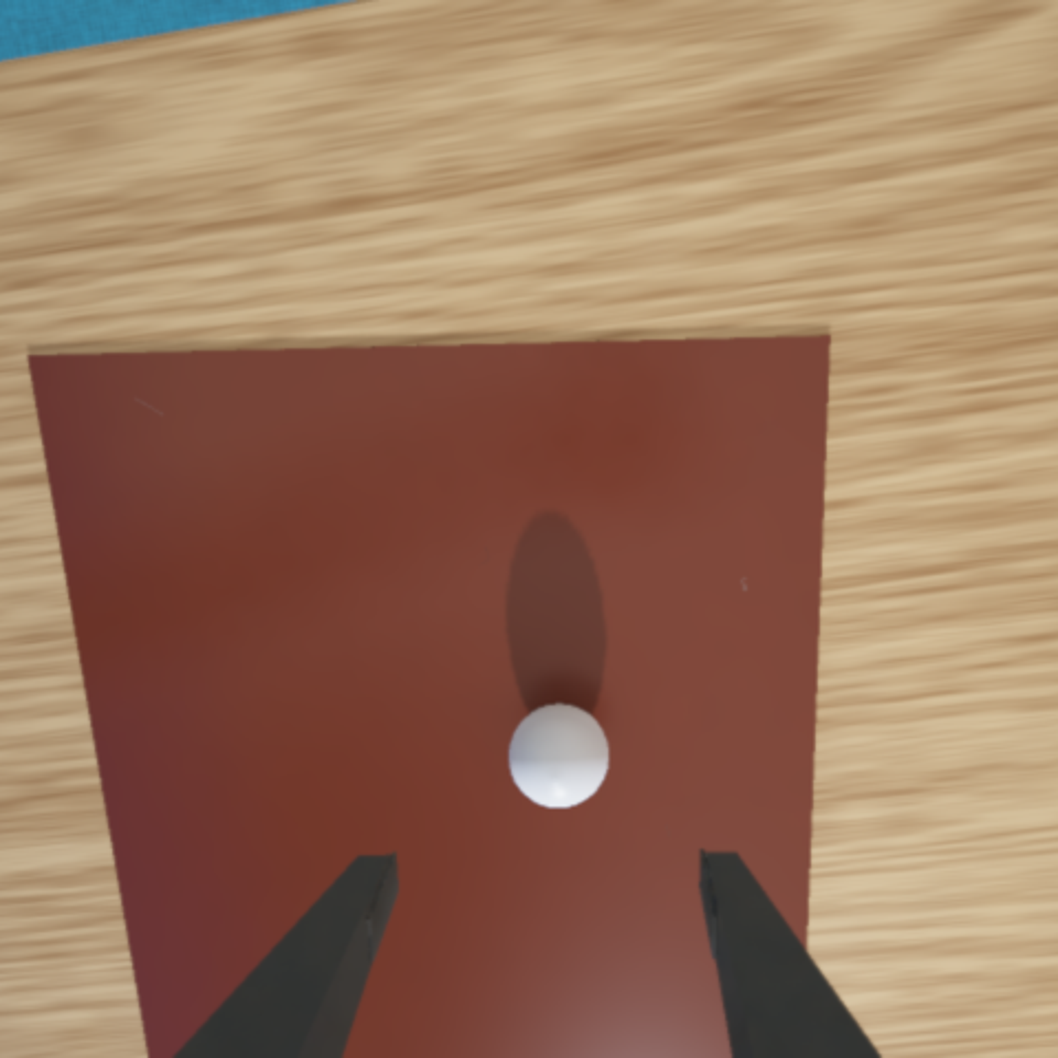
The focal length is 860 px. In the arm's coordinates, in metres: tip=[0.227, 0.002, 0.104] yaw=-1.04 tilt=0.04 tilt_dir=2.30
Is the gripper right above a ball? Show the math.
Ball: pixel (558, 754)
Going straight down, the gripper lands at: (591, 573)
Error right in the image ~ -0.012 m
Error up in the image ~ -0.060 m
Image right, in the arm's axes = (cos(yaw), sin(yaw)) = (cos(-1.04), sin(-1.04)) = (0.506, -0.862)
Image up, in the arm's axes = (-sin(yaw), cos(yaw)) = (0.862, 0.506)
Move = error right * image right + error up * image up = -0.012 * (0.506, -0.862) + (-0.060) * (0.862, 0.506) = (-0.058, -0.020) m
New position = tip + move = (0.227, 0.002) + (-0.058, -0.020) = (0.169, -0.018) m
Distance to move = sqrt((-0.058)**2 + (-0.020)**2) = 0.061 m
Lined up (within 0.02 m)? 0.061 >= 0.02, so no
